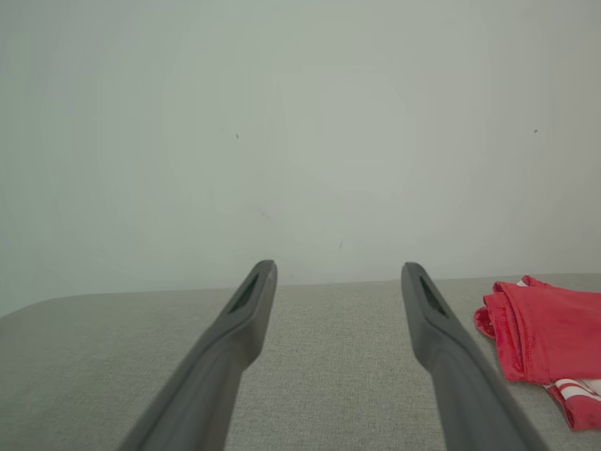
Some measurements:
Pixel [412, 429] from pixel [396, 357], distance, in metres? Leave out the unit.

0.08

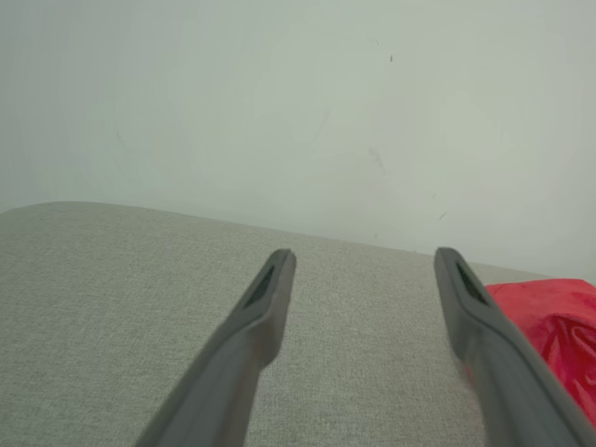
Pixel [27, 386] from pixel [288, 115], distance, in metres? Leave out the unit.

0.47

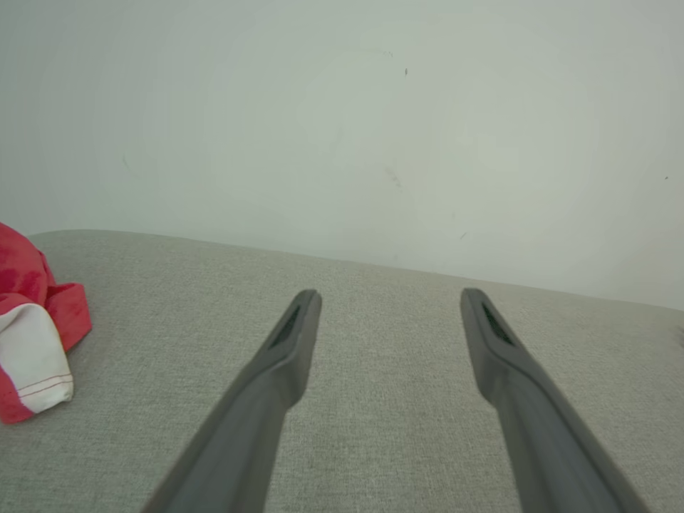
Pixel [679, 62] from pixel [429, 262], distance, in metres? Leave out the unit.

0.56

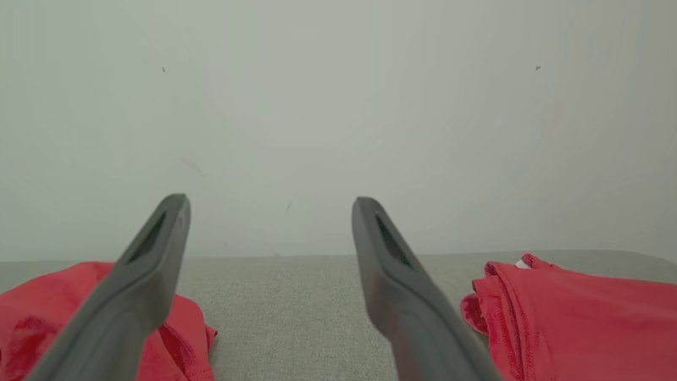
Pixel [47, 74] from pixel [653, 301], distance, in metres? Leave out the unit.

0.82

